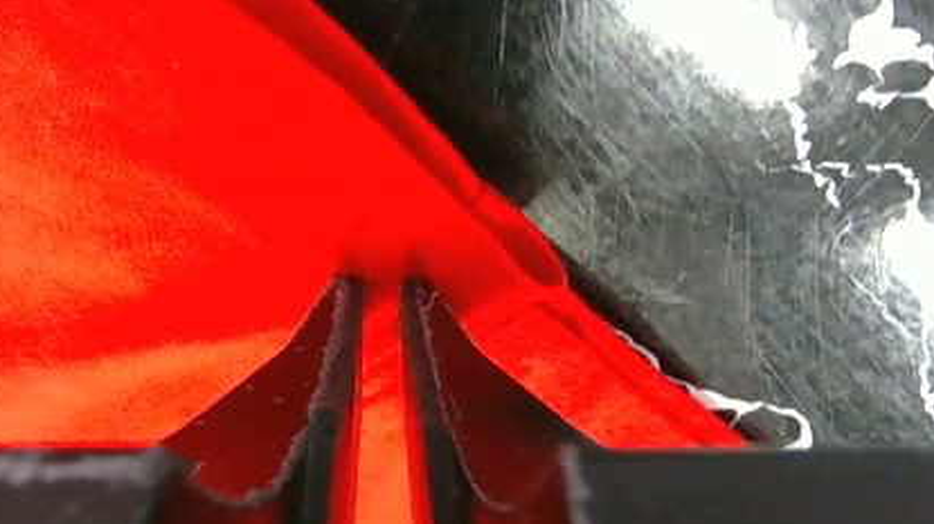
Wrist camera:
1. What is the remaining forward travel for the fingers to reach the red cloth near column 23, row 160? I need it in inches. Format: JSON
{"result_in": 0.4}
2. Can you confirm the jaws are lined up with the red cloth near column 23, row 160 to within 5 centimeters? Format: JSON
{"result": false}
